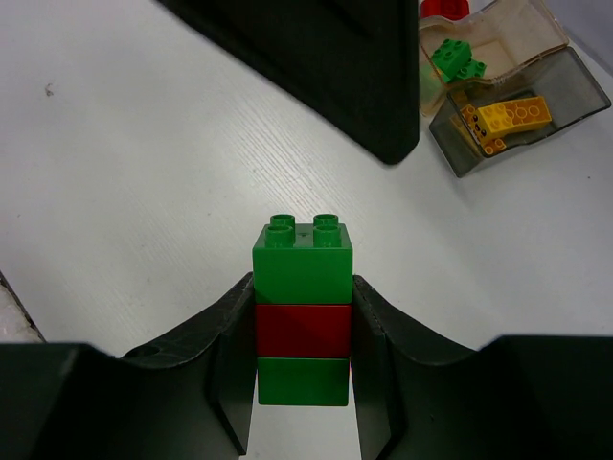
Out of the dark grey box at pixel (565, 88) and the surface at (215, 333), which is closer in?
the surface at (215, 333)

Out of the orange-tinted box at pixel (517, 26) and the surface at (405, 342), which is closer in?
the surface at (405, 342)

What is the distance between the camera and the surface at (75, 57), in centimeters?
43.4 centimeters

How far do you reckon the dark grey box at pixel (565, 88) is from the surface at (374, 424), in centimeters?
48.7 centimeters

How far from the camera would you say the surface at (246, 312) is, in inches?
4.3 inches

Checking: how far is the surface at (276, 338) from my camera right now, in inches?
4.9 inches

